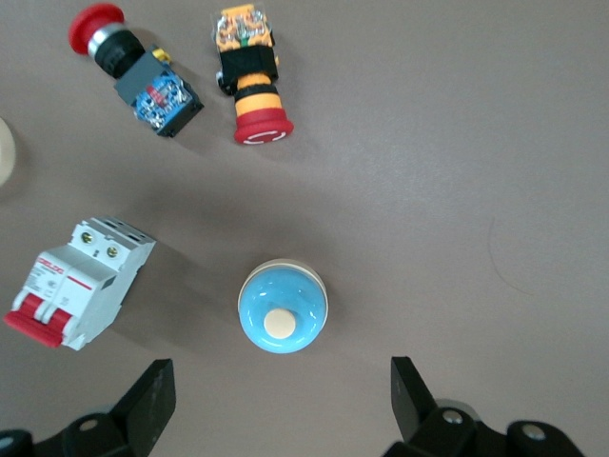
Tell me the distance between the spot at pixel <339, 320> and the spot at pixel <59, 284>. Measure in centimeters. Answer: The distance of the spot at pixel <339, 320> from the spot at pixel <59, 284> is about 17.9cm.
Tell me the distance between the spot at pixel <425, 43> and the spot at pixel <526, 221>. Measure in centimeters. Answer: The distance of the spot at pixel <425, 43> from the spot at pixel <526, 221> is about 14.2cm.
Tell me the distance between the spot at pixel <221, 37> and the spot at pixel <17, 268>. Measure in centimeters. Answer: The distance of the spot at pixel <221, 37> from the spot at pixel <17, 268> is about 21.9cm.
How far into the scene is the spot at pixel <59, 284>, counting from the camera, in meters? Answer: Relative to the camera, the spot at pixel <59, 284> sits at a depth of 0.203m.
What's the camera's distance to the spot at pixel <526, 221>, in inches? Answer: The distance from the camera to the spot at pixel <526, 221> is 10.2in.
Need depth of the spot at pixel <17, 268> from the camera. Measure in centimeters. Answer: The spot at pixel <17, 268> is at a depth of 26.6cm.
